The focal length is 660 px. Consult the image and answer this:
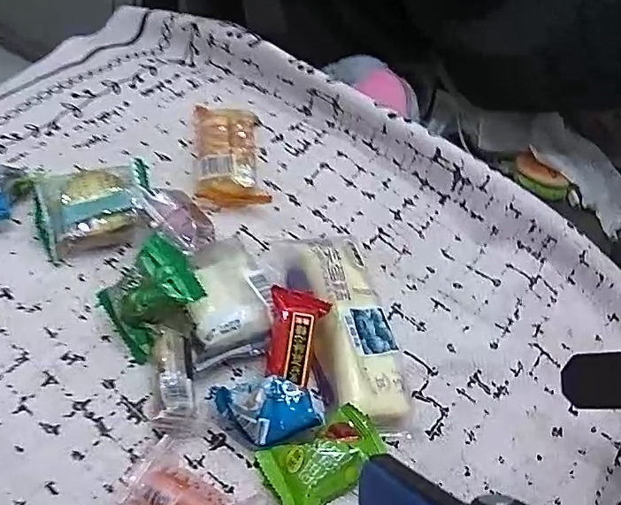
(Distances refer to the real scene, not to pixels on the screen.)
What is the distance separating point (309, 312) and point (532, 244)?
0.199 m

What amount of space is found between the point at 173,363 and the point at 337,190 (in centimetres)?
20.1

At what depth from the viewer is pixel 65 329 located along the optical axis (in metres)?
0.347

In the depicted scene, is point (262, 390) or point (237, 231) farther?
point (237, 231)

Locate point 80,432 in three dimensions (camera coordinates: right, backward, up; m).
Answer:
(-0.114, -0.308, -0.091)

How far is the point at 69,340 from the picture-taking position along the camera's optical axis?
0.343m

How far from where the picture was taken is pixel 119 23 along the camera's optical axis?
23.03 inches

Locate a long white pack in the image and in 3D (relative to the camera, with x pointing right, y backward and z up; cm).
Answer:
[354, 325], at (2.4, -36.0, -3.9)

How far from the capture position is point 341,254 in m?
0.389

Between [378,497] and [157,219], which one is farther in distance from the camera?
[157,219]

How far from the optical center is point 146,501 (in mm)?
281

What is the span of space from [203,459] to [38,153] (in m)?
0.247

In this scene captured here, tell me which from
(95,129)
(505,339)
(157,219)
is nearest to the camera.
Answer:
(157,219)

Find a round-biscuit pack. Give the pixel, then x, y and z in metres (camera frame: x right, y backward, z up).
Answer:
(93,210), at (-0.130, -0.381, 0.027)

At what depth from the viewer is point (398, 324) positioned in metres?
0.403

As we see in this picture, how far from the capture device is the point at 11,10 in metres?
1.346

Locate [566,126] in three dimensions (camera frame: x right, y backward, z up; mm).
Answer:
(267, -633, 130)

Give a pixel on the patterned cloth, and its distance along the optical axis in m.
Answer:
[4, 351], 0.327 m

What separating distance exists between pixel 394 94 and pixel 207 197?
0.197 m

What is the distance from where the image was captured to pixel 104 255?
0.392m

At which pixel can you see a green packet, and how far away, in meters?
[318,463], 0.301 meters

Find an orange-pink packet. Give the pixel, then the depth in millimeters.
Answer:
(187, 503), 276 millimeters

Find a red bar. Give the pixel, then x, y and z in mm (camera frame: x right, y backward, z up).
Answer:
[294,333], at (-8, -349, -43)
